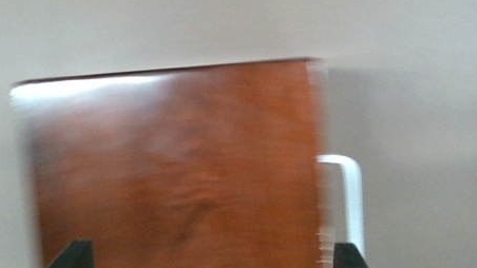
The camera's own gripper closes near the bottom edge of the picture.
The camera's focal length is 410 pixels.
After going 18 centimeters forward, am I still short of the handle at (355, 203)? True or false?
True
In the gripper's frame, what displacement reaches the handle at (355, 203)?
Right by 16.5 centimeters, down by 9.5 centimeters, forward by 37.3 centimeters
